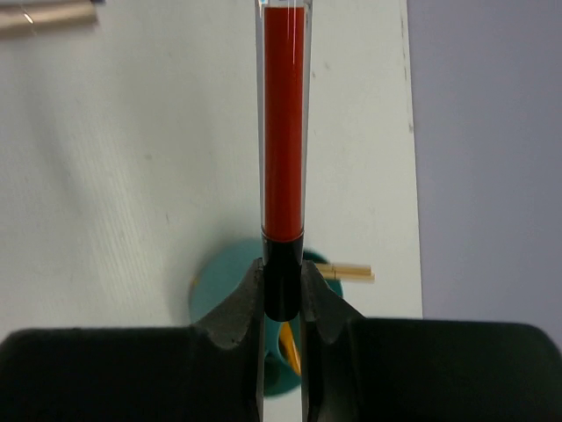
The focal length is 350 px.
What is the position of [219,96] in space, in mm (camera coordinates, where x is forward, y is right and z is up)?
(365, -69, 124)

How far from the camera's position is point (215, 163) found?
37.1 cm

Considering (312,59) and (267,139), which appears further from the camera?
(312,59)

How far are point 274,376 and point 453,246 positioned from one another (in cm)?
37.8

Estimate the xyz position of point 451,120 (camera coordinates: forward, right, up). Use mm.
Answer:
(518, 251, 141)

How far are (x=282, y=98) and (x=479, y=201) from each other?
52.5 cm

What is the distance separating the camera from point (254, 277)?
0.394 feet

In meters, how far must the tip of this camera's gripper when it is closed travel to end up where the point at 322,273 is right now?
0.20

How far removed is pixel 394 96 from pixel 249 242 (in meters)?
0.34

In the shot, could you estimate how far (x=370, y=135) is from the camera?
508 mm

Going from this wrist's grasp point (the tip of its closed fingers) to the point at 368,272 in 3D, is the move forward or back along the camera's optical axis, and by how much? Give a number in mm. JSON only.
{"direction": "forward", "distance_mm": 199}

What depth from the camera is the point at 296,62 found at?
7.8cm

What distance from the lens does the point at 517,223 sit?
48.3cm

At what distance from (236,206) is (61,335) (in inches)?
14.14

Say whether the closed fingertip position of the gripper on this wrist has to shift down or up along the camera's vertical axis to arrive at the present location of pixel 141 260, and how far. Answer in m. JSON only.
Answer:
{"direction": "down", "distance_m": 0.023}

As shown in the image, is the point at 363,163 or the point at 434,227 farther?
the point at 434,227

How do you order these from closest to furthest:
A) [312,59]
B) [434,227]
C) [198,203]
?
[198,203] → [312,59] → [434,227]

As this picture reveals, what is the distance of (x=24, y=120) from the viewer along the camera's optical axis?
0.27m

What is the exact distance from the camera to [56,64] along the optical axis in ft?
0.91

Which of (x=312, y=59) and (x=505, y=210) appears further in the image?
(x=505, y=210)

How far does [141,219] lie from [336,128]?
10.85 inches

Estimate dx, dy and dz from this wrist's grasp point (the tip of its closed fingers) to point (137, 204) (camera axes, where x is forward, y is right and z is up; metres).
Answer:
(0.179, -0.139, 0.032)

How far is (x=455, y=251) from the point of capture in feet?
1.86

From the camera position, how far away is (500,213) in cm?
49.8

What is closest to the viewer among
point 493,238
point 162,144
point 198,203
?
point 162,144

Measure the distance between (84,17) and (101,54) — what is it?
0.03 m

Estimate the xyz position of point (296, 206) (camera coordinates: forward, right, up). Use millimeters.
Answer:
(100, 3, 2)
